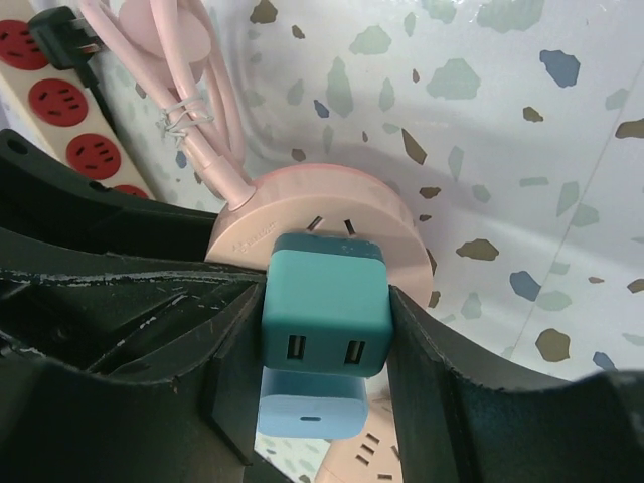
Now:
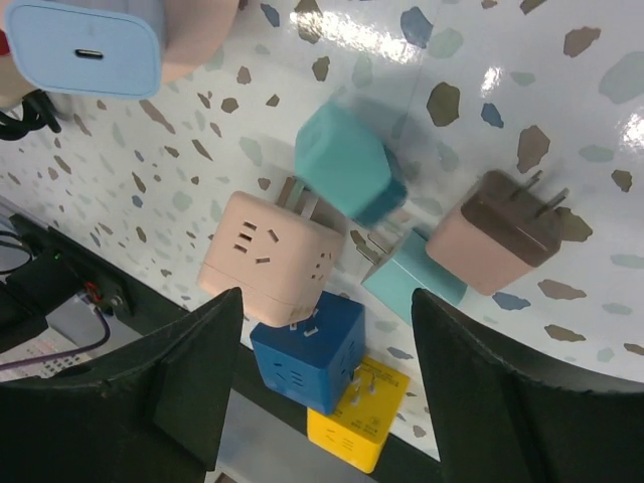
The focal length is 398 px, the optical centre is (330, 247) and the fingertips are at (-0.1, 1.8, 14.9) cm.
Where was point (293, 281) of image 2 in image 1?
out of view
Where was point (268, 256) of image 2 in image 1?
[390, 473]
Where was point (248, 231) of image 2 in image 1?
[370, 444]
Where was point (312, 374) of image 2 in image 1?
out of view
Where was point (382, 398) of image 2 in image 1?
out of view
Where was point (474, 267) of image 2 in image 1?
out of view
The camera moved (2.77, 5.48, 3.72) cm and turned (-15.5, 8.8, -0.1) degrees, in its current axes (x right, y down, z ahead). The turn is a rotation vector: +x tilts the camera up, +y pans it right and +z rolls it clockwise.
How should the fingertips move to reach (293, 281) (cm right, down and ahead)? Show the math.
In image 1: out of view, so can't triangulate
Depth by eye ≈ 20.0 cm
Right of the camera = (x − centre x) × depth ÷ focal length = (293 − 330) × 20.0 ÷ 398 = -1.9 cm
Down from the camera = (y − centre y) × depth ÷ focal length = (281 − 247) × 20.0 ÷ 398 = 1.7 cm
From the fingertips = (right, down, depth) − fingertips = (-1.9, 1.7, 20.0) − (-0.1, 1.8, 14.9) = (-1.8, -0.1, 5.1) cm
Would closing now pinch that exact spot? no
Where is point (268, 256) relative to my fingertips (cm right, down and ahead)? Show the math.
In image 1: (390, 473)
Lens distortion: small
Without the rotation = (390, 473) rotated by (15.5, -8.8, 0.1) degrees = (325, 345)
Shift in y = 345 − 256 = 89 px
Pixels from centre = 345 − 247 = 98 px
Depth = (focal length × move down − pixels from centre × move ahead) ÷ shift = (398 × 5.48 − 98 × 3.72) ÷ 89 = (2181.04 − 364.56) ÷ 89 = 1816.48 ÷ 89 = 20.4 cm
Right of the camera = (x − centre x) × depth ÷ focal length = (268 − 330) × 20.4 ÷ 398 = -3.2 cm
Down from the camera = (y − centre y) × depth ÷ focal length = (256 − 247) × 20.4 ÷ 398 = 0.5 cm
From the fingertips = (right, down, depth) − fingertips = (-3.2, 0.5, 20.4) − (-0.1, 1.8, 14.9) = (-3.1, -1.3, 5.5) cm
Would closing now pinch that exact spot? no
